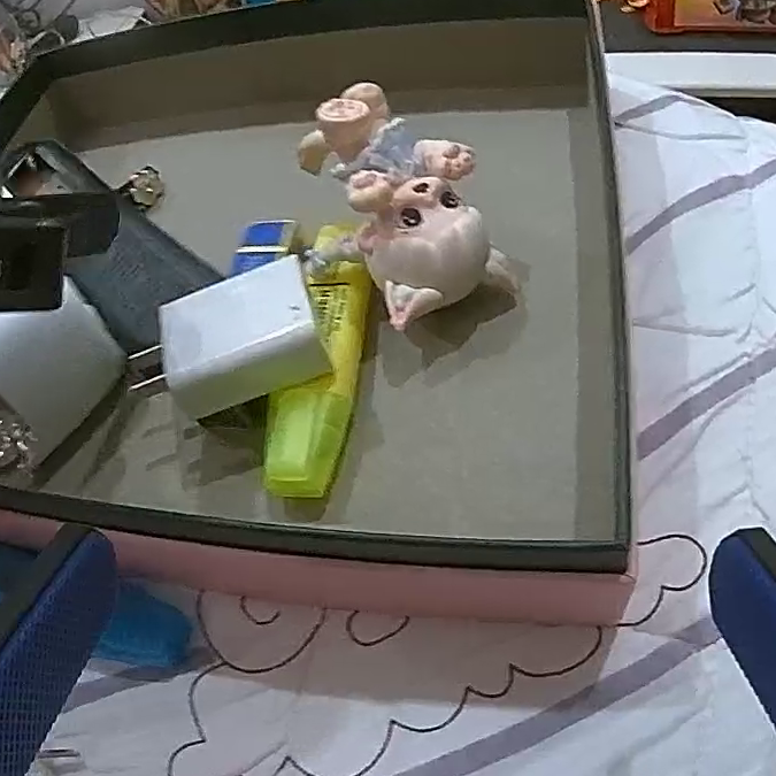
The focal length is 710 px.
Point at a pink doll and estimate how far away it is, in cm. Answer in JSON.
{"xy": [410, 217], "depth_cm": 22.0}
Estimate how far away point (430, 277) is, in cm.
21.5
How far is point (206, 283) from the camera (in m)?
0.25
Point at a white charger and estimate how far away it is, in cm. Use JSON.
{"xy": [243, 346], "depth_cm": 20.0}
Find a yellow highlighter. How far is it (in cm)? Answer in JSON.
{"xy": [321, 389], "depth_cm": 21.2}
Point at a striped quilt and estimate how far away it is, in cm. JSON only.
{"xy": [767, 371], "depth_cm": 20.7}
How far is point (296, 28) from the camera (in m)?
0.30
